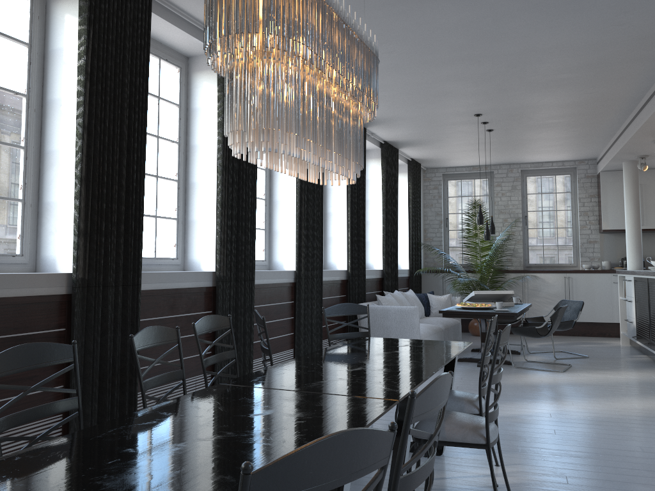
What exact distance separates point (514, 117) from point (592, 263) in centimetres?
437

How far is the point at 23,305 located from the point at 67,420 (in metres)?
1.28

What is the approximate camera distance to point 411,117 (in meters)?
7.80

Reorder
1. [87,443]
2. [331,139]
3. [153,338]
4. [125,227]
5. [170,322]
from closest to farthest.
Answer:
[87,443] < [331,139] < [153,338] < [125,227] < [170,322]

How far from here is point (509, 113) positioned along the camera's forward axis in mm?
7609

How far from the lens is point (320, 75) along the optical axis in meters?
2.42

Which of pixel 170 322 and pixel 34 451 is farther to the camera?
pixel 170 322

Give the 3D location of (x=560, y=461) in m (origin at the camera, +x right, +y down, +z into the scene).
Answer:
(1.49, 1.54, 3.64)

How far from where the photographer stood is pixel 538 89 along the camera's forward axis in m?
6.60

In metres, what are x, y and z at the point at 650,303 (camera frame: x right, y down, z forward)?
(4.08, 1.02, 7.16)

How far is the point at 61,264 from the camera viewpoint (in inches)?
143

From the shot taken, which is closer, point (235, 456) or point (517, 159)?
point (235, 456)

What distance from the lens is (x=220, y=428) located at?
1.94 metres

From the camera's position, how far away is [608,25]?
191 inches

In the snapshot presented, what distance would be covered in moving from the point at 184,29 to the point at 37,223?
201cm

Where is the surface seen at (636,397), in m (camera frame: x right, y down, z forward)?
(2.96, 1.68, 5.42)

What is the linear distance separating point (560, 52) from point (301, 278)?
138 inches

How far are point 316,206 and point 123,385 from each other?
11.3ft

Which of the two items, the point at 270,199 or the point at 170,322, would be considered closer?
the point at 170,322

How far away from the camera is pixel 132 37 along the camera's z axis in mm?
4041

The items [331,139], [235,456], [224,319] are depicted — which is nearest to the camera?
[235,456]

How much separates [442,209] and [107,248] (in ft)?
29.1

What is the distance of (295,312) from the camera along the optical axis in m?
6.34
